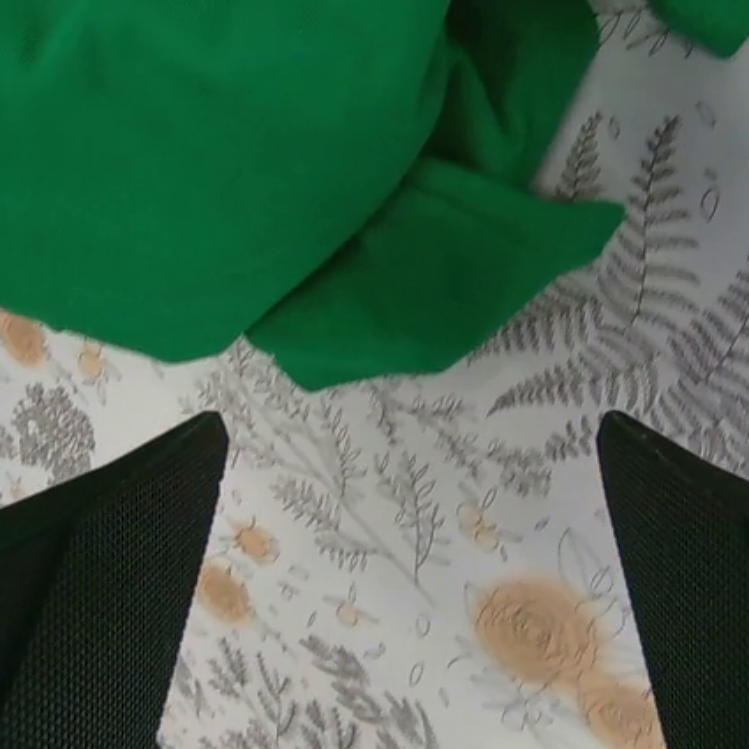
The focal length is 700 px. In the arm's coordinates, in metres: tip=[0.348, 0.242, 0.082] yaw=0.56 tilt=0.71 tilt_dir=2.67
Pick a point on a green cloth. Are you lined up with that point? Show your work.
Green cloth: pixel (166, 131)
Going straight down, the gripper lands at: (509, 340)
Error right in the picture ≈ -0.047 m
Error up in the picture ≈ 0.061 m
Picture right, in the arm's axes = (cos(yaw), sin(yaw)) = (cos(0.56), sin(0.56)) = (0.847, 0.531)
Picture up, in the arm's axes = (-sin(yaw), cos(yaw)) = (-0.531, 0.847)
Move = error right × picture right + error up × picture up = -0.047 × (0.847, 0.531) + 0.061 × (-0.531, 0.847) = (-0.072, 0.027) m
New position = tip + move = (0.348, 0.242) + (-0.072, 0.027) = (0.276, 0.269) m
Distance to move = √((-0.072)² + 0.027²) = 0.077 m
Lined up (within 0.02 m)? 0.077 ≥ 0.02, so no
